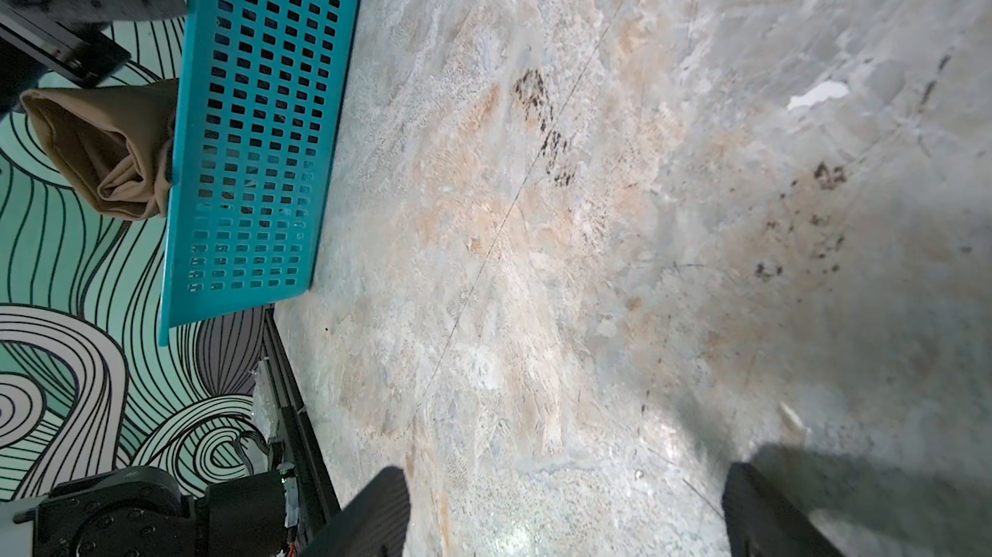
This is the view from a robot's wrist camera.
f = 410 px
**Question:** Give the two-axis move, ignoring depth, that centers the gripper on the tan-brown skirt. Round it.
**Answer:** That's 33 centimetres to the left and 2 centimetres up.

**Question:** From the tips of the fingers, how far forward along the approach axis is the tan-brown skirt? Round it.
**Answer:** 24 centimetres from the fingertips.

